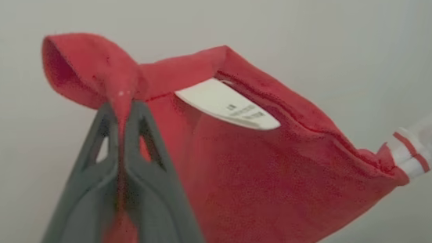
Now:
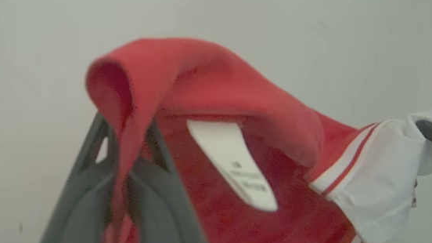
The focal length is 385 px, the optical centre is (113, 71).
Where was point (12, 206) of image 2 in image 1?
[87, 11]
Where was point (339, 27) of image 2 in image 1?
out of view
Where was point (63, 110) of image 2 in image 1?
out of view
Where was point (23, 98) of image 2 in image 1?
out of view
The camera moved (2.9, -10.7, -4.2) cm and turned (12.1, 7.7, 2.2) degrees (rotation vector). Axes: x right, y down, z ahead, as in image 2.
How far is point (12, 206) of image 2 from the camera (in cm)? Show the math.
In image 1: (87, 11)
Lens distortion: small
Corrected for the turn = (87, 11) rotated by (-12.1, -7.7, -2.2) degrees = (34, 95)
Disparity in y = 95 - 206 = -111 px
Pixels from centre = 95 - 71 = 24 px
Depth = (focal length · move down - pixels from centre · move ahead) / disparity = (385 · (-10.7) - 24 · (-4.2)) / (-111) = (-4119.5 - (-100.8)) / (-111) = -4018.7 / (-111) = 36.2 cm
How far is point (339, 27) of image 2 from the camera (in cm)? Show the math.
In image 1: out of view, so can't triangulate
Depth by eye ≈ 54.5 cm
